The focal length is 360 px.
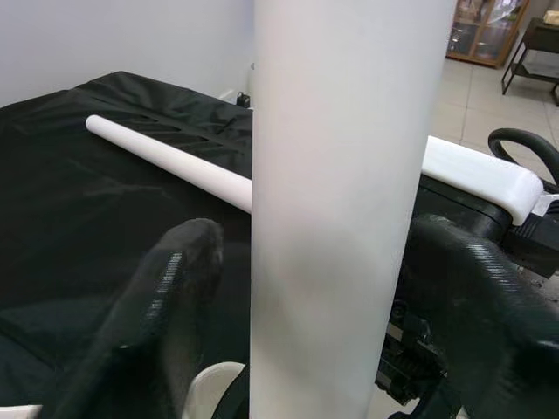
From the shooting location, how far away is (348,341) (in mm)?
85

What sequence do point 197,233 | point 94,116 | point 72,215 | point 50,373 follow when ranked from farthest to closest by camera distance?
point 94,116, point 72,215, point 50,373, point 197,233

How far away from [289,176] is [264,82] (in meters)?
0.020

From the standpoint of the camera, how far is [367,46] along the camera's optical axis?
0.061 meters

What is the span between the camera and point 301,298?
0.263ft

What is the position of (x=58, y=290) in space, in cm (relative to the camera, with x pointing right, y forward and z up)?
(-20.5, 32.5, -7.4)

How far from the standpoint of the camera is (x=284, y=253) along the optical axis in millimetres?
78

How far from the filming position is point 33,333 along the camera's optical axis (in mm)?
295

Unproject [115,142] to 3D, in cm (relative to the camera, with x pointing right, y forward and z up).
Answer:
(-25.0, 53.2, 10.0)

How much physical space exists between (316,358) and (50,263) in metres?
0.351

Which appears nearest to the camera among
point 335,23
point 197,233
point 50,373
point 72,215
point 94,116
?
point 335,23

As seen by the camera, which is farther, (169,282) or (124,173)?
(124,173)

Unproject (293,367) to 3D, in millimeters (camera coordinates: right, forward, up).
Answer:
(3, 88, -39)

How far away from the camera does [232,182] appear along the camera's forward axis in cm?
43.9

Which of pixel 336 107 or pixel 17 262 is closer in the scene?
pixel 336 107

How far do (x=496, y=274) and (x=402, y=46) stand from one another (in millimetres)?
44

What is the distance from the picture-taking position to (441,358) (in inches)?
3.24

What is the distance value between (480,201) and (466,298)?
43 millimetres

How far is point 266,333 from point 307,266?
0.025 m

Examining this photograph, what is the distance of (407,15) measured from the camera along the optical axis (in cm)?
6.1

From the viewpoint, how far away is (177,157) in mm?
478

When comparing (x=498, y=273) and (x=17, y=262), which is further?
(x=17, y=262)

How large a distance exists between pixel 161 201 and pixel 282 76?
1.350ft
